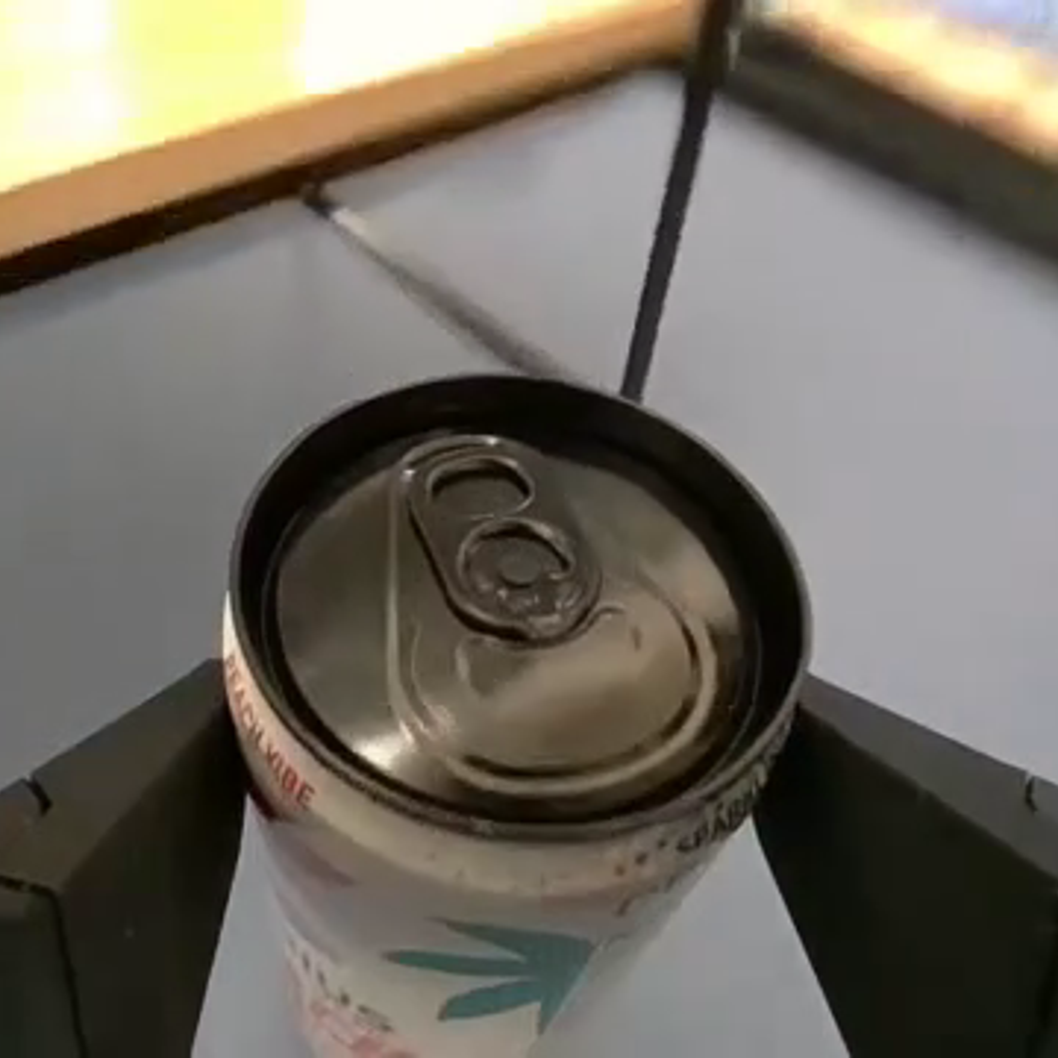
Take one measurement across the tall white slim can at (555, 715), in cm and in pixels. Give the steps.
Physical span ≈ 4.9 cm
Edge pixels: (230, 715), (794, 715)
Apparent span = 794 − 230 = 564 px
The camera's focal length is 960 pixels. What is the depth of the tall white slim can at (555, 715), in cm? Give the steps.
Depth = focal length × physical span ÷ apparent span = 960 × 4.9 ÷ 564 = 8.3 cm
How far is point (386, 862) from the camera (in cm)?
7.9
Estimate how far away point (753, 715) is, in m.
0.08
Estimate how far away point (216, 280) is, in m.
0.41
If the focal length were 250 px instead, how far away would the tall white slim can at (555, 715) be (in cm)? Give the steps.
Depth = focal length × physical span ÷ apparent span = 250 × 4.9 ÷ 564 = 2.2 cm
